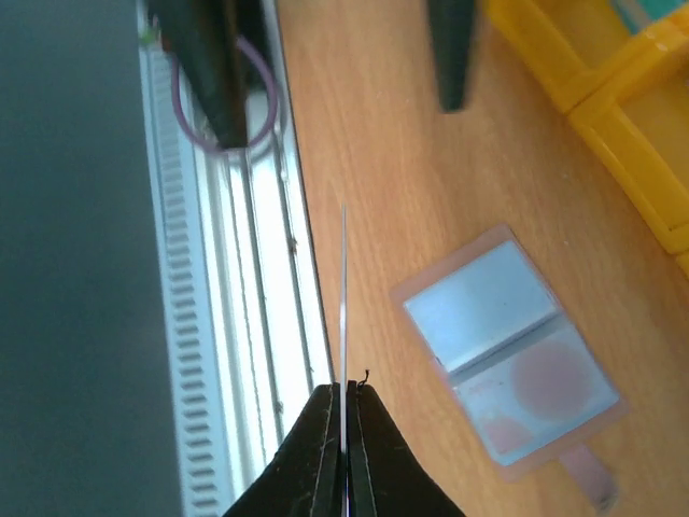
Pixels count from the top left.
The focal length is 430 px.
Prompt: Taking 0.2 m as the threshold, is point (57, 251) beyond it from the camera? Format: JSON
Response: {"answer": true}

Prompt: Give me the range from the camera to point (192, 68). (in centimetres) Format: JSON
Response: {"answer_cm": 10.6}

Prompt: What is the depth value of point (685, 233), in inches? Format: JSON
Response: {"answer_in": 10.5}

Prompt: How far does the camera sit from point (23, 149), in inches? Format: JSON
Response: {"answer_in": 15.4}

